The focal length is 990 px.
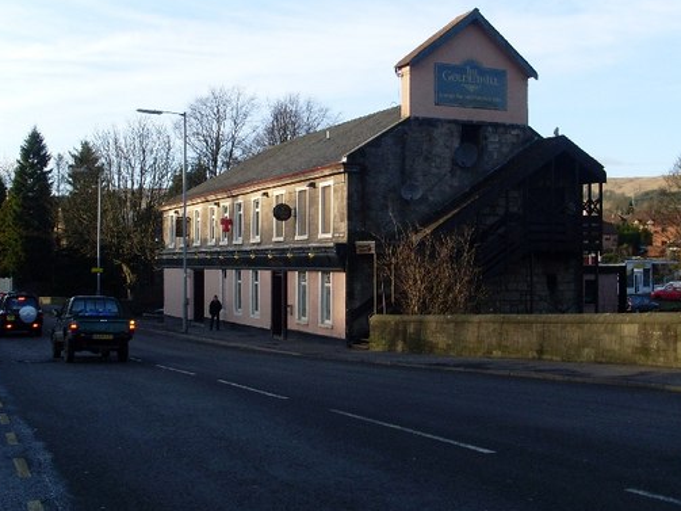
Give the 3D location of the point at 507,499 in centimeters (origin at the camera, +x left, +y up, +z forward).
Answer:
(-139, -203, 830)

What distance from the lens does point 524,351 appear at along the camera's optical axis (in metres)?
25.6

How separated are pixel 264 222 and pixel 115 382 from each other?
79.3ft

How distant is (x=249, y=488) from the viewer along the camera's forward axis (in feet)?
29.6

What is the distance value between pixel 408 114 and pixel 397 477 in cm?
2820

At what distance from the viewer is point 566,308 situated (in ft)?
125

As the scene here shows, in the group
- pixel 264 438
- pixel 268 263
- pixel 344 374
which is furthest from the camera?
pixel 268 263

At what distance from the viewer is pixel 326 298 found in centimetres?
3739

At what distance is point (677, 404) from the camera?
49.7 feet

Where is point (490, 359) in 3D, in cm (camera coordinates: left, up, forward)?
(-393, -272, 2597)

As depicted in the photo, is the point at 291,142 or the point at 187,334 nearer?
the point at 187,334

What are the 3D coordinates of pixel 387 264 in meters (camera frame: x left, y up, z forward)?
(-1.60, -0.32, 33.58)

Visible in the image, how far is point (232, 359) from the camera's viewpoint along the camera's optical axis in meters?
28.9

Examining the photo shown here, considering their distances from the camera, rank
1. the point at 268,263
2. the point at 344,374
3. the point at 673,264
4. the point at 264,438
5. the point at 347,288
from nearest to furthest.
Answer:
the point at 264,438, the point at 344,374, the point at 347,288, the point at 268,263, the point at 673,264

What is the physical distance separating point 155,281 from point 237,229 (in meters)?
31.5

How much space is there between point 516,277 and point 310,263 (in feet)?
25.4

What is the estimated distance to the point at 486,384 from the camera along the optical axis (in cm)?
1985

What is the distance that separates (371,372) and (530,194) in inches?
591

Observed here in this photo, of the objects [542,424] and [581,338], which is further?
[581,338]

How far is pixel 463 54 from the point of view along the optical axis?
37.3 meters

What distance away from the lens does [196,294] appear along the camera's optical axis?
55.5 metres

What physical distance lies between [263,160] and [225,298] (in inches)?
305

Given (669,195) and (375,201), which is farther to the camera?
(669,195)
